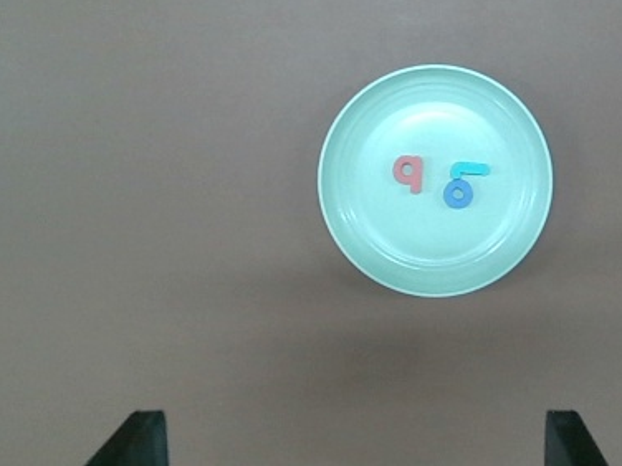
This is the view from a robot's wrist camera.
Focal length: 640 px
Input: What is the Euclidean distance from the gripper fingertips to the green plate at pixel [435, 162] in millimeters? Tell me briefly.
Output: Around 404 mm to the green plate.
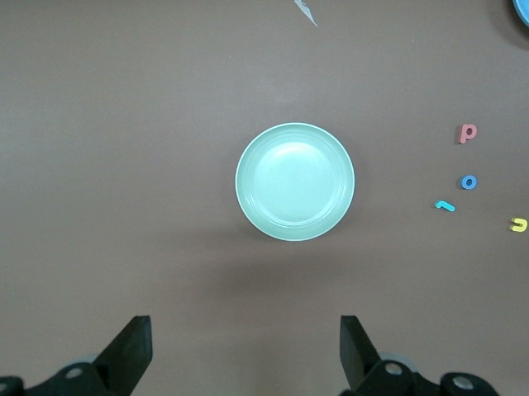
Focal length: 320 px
Input: What is the Euclidean distance from the gripper fingertips to the green plate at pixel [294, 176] in millimeters? Tell me briefly.
Output: Around 403 mm to the green plate.
